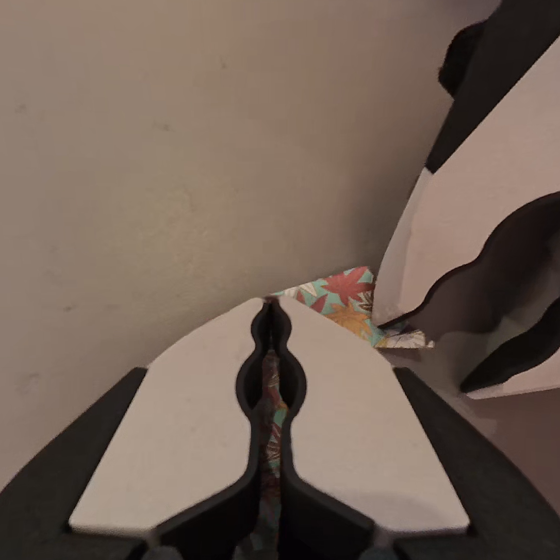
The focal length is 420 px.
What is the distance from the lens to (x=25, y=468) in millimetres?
68

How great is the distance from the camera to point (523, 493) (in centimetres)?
6.4

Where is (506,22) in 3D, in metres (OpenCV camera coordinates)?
(0.046, -0.051, 0.092)

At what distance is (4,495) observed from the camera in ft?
0.206

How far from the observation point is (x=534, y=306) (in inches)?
6.24

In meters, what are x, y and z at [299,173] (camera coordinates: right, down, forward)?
(0.007, -0.038, 0.162)

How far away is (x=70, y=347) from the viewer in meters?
0.136

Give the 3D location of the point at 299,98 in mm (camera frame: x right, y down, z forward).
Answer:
(7, -68, 170)

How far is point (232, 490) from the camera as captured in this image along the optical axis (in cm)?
6.4

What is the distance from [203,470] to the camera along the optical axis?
0.222ft

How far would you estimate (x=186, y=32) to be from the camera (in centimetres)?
17.2

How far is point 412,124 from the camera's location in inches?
6.80
